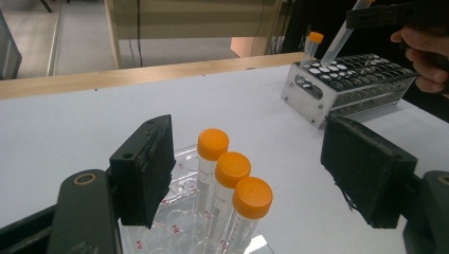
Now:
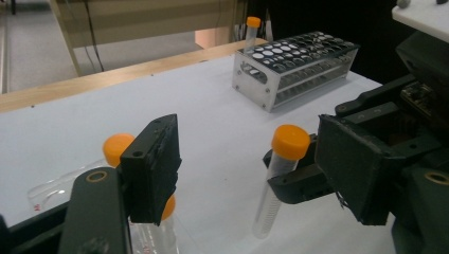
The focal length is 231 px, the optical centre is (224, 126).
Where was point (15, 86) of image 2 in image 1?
[60, 67]
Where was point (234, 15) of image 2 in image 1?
[274, 26]
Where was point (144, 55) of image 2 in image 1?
[180, 54]
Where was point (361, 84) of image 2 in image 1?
[413, 113]
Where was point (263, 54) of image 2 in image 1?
[319, 70]
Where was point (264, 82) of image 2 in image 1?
[318, 97]
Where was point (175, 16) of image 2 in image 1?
[217, 21]
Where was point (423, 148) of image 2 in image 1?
moved
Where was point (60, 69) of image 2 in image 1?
[102, 57]
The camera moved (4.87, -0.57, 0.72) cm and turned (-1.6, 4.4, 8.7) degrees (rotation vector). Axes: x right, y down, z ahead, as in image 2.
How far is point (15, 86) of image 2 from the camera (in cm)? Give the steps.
In image 1: (60, 67)
Lens distortion: small
With the camera's turn undone = (60, 67) rotated by (1.6, -4.4, -8.7) degrees = (22, 85)
Disparity in x = 22 - 15 = 7 px, too small to triangulate
Depth by eye ≈ 162.8 cm
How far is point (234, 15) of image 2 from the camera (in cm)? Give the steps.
In image 1: (274, 26)
Lens distortion: small
With the camera's turn undone = (274, 26) rotated by (1.6, -4.4, -8.7) degrees = (240, 14)
Disparity in x = 240 - 234 = 6 px, too small to triangulate
Depth by eye ≈ 177.1 cm
